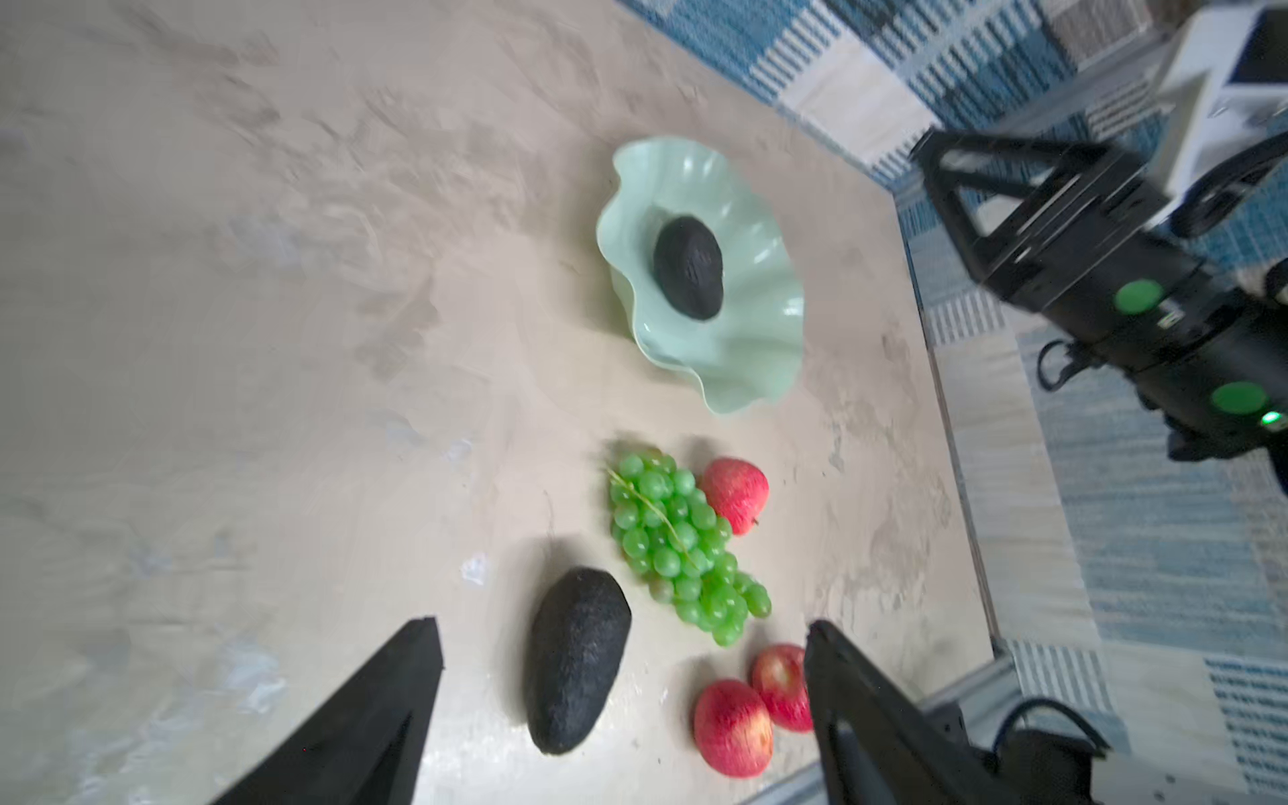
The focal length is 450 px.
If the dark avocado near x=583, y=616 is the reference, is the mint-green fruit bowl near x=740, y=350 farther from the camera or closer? Farther
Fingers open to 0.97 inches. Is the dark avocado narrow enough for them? No
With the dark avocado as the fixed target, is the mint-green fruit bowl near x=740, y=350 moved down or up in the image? Down
